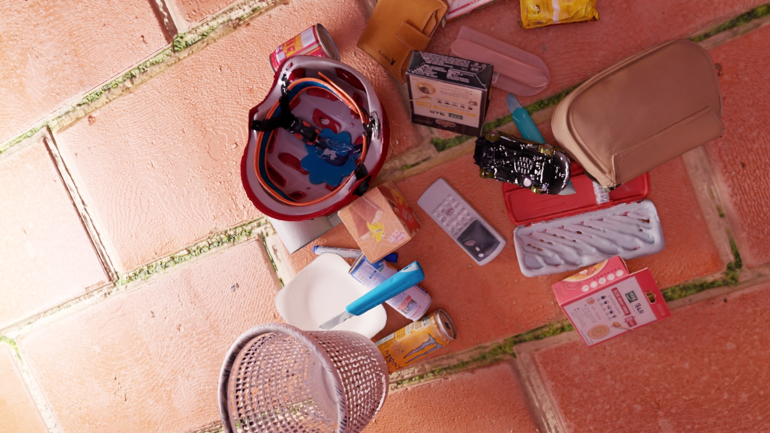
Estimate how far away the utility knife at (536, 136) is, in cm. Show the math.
Opposite edges: (507, 96), (568, 195)
Real size parallel to the image plane ≈ 16.6 cm
Size in pixels = √((568 − 507)² + (195 − 96)²) = 116 px
Focal length ≈ 550 px
Depth = focal length × real size ÷ size in pixels = 550 × 16.6 ÷ 116 = 78.7 cm
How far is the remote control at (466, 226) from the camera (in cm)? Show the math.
Opposite edges: (428, 187), (496, 256)
Real size parallel to the image plane ≈ 15.1 cm
Size in pixels = √((496 − 428)² + (256 − 187)²) = 97 px
Depth = focal length × real size ÷ size in pixels = 550 × 15.1 ÷ 97 = 85.6 cm
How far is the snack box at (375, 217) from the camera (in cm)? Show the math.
Opposite edges: (354, 240), (408, 203)
Real size parallel to the image plane ≈ 10.1 cm
Size in pixels = √((408 − 354)² + (240 − 203)²) = 65 px
Depth = focal length × real size ÷ size in pixels = 550 × 10.1 ÷ 65 = 85.5 cm
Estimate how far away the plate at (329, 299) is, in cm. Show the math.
Opposite edges: (309, 263), (372, 337)
Real size parallel to the image plane ≈ 16.6 cm
Size in pixels = √((372 − 309)² + (337 − 263)²) = 97 px
Depth = focal length × real size ÷ size in pixels = 550 × 16.6 ÷ 97 = 94.1 cm
